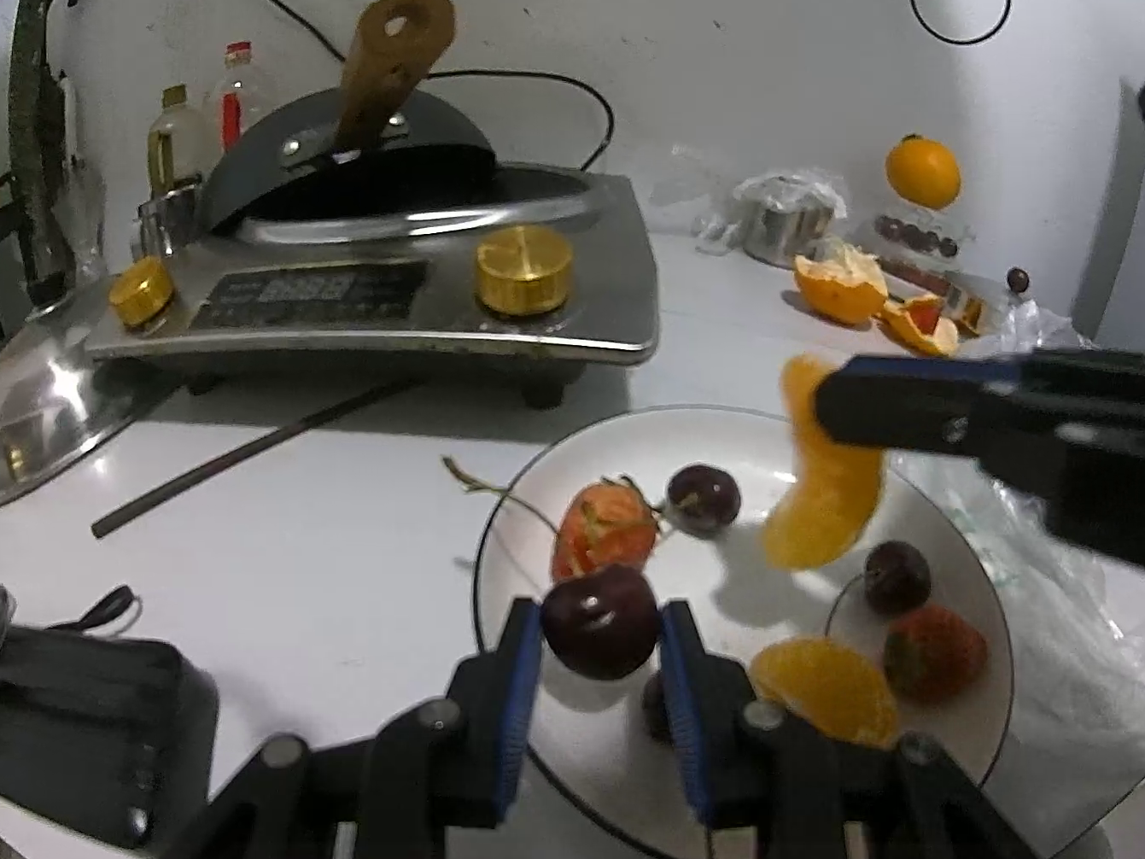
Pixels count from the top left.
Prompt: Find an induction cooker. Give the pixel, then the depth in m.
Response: 396,294, 0.21 metres

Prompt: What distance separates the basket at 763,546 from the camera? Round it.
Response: The camera can't see the basket from here.

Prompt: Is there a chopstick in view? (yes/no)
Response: yes

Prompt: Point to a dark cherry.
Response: 598,622

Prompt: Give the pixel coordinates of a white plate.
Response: 600,446

